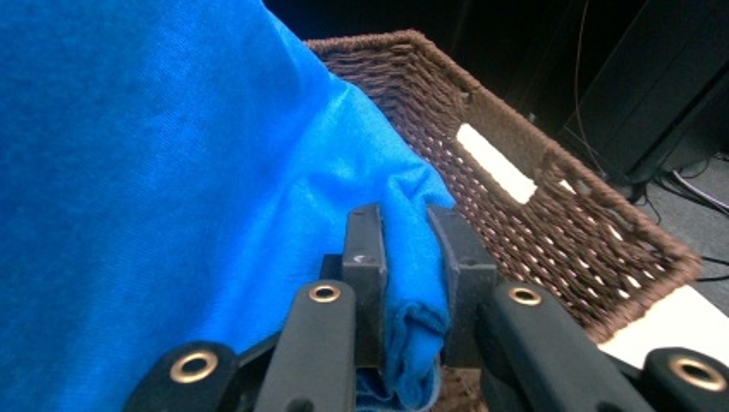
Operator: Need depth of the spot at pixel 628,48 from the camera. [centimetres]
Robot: 114 cm
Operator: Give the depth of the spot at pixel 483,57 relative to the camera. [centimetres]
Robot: 130 cm
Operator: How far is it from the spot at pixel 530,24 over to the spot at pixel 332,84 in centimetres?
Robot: 136 cm
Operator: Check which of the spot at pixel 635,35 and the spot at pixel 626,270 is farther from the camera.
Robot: The spot at pixel 635,35
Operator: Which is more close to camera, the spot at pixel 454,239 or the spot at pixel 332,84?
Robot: The spot at pixel 454,239
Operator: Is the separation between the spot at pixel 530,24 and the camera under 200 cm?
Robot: Yes
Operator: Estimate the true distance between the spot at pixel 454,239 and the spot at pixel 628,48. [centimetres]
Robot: 141 cm
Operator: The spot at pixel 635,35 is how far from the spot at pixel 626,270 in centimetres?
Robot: 125 cm
